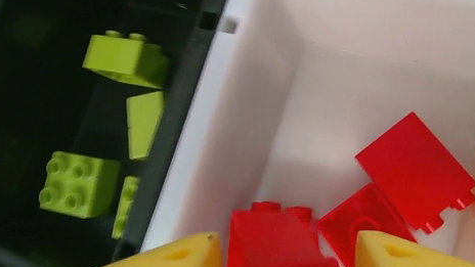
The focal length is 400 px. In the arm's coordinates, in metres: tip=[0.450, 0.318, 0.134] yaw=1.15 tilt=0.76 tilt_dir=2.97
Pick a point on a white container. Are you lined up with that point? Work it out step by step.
White container: pixel (368, 49)
Spot straight below the gripper: (332, 233)
Error right in the picture ≈ 0.020 m
Error up in the picture ≈ 0.087 m
Picture right, in the arm's axes = (cos(yaw), sin(yaw)) = (cos(1.15), sin(1.15)) = (0.408, 0.913)
Picture up, in the arm's axes = (-sin(yaw), cos(yaw)) = (-0.913, 0.408)
Move = error right × picture right + error up × picture up = 0.020 × (0.408, 0.913) + 0.087 × (-0.913, 0.408) = (-0.071, 0.054) m
Target = tip + move = (0.450, 0.318) + (-0.071, 0.054) = (0.379, 0.372) m
Length of the move = √((-0.071)² + 0.054²) = 0.089 m
Lined up (within 0.02 m)? 0.089 ≥ 0.02, so no
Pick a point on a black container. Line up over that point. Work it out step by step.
Black container: pixel (19, 8)
Spot straight below the gripper: (332, 233)
Error right in the picture ≈ -0.141 m
Error up in the picture ≈ 0.104 m
Picture right, in the arm's axes = (cos(yaw), sin(yaw)) = (cos(1.15), sin(1.15)) = (0.408, 0.913)
Picture up, in the arm's axes = (-sin(yaw), cos(yaw)) = (-0.913, 0.408)
Move = error right × picture right + error up × picture up = -0.141 × (0.408, 0.913) + 0.104 × (-0.913, 0.408) = (-0.152, -0.086) m
Target = tip + move = (0.450, 0.318) + (-0.152, -0.086) = (0.298, 0.232) m
Length of the move = √((-0.152)² + (-0.086)²) = 0.175 m
Lined up before moving (within 0.02 m)? 0.175 ≥ 0.02, so no
